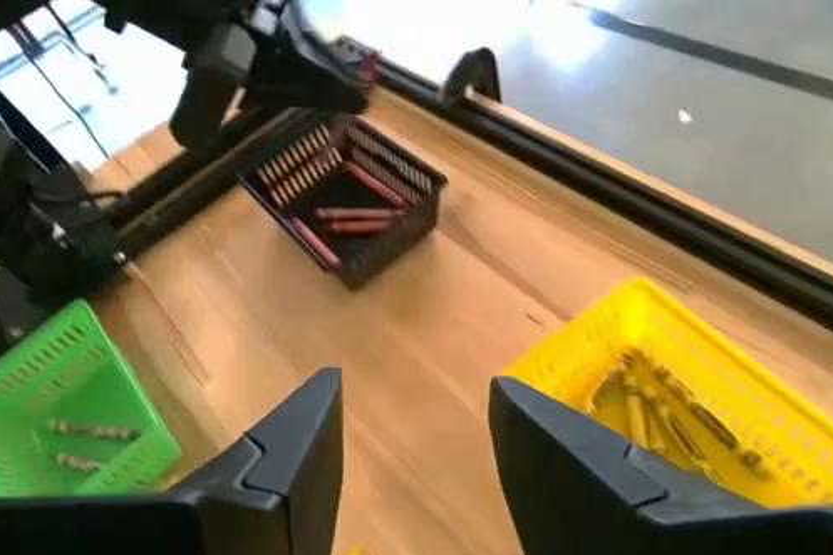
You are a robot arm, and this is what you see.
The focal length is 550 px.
If an object at the centre and the yellow bin near x=822, y=470 were listed from left to right, would the yellow bin near x=822, y=470 be listed before or after the centre object?
Answer: after
Which image half, left or right, should the arm drop a lid in so it shares a side with the part of the yellow bin near x=822, y=470?
Answer: right
